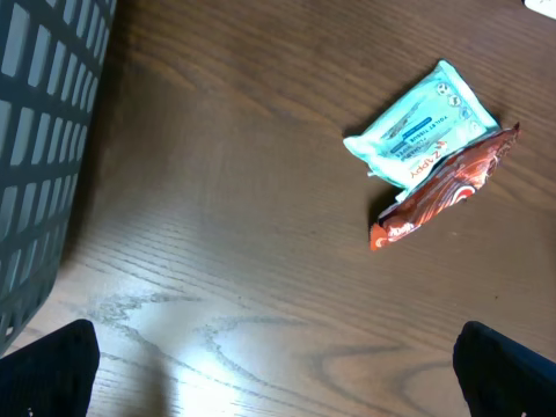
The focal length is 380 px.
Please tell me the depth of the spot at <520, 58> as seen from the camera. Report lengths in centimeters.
Depth: 38.0 centimeters.
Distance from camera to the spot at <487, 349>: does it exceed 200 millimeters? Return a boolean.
false
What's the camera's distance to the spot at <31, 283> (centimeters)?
It's roughly 24.7 centimeters from the lens.
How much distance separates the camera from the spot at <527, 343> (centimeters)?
42.2 centimeters.
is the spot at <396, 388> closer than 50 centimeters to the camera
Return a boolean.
true
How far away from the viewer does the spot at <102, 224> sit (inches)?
Roughly 13.0 inches from the viewpoint.
